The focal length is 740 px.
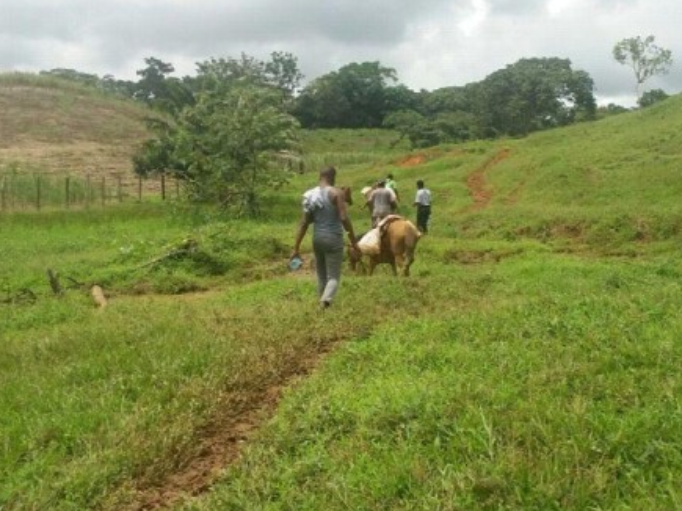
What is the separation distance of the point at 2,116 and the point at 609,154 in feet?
155

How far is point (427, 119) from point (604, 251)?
43.4 meters

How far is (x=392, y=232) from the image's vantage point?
12.7 metres

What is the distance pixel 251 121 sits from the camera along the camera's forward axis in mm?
25789

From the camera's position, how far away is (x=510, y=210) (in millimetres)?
22032

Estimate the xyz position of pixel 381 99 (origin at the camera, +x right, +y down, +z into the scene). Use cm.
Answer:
(433, -1652, 7776)

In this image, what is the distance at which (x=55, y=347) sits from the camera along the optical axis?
306 inches

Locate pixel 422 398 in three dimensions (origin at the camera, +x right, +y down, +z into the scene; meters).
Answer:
(0.54, 0.95, 4.89)

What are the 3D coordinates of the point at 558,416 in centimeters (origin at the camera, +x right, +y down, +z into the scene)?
(125, 92, 420)

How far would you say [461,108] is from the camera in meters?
65.4

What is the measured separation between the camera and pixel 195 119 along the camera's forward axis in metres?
27.9

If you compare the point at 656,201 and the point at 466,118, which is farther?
the point at 466,118

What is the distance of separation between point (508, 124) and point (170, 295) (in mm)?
47042

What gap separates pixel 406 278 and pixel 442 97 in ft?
205

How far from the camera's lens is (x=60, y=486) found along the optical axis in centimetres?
441

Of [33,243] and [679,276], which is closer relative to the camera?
[679,276]

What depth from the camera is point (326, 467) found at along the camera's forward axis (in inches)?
169

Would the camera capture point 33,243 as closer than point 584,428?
No

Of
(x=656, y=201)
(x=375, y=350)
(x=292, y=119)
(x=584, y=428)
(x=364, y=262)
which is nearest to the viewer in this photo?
(x=584, y=428)

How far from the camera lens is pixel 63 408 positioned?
18.8 ft

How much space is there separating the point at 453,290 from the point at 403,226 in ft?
6.96

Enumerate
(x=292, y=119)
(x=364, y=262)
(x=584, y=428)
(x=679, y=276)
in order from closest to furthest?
(x=584, y=428), (x=679, y=276), (x=364, y=262), (x=292, y=119)

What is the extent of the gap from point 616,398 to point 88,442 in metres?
3.42
